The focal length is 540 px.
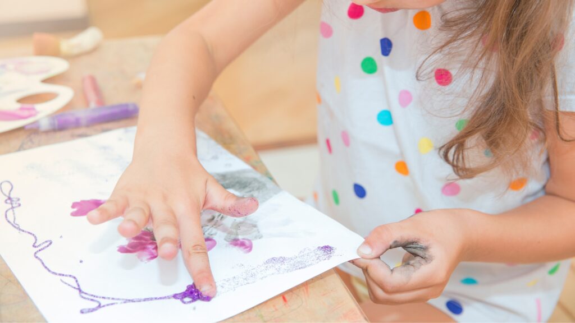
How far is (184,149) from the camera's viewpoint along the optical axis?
0.53 m

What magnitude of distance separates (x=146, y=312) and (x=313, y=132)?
1.32 metres

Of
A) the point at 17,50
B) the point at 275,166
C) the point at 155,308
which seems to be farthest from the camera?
the point at 275,166

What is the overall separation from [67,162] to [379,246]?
0.34 metres

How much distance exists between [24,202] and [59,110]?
202 mm

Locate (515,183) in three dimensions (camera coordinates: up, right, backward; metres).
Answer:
(-0.03, 0.27, -0.64)

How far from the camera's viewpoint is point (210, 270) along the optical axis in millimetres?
427

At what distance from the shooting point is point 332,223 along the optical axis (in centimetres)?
48

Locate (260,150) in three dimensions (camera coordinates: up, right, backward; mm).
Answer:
(33, -82, -1605)

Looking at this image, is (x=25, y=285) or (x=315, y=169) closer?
(x=25, y=285)

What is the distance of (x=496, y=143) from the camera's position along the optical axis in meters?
0.56

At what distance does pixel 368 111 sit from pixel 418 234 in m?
0.23

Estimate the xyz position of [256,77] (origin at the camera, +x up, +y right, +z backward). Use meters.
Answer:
(0.28, -0.10, -1.75)

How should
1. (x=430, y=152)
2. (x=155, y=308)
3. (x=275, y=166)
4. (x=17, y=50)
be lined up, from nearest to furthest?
(x=155, y=308) → (x=430, y=152) → (x=17, y=50) → (x=275, y=166)

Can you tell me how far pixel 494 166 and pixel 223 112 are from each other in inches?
13.4

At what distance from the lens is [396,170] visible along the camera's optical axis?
2.22 ft

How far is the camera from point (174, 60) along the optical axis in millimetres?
626

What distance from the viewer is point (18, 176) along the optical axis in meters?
0.54

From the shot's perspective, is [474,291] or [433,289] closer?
[433,289]

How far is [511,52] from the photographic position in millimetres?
501

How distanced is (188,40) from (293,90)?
1128 millimetres

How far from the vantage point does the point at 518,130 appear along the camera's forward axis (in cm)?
54

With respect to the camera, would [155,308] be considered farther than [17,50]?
No
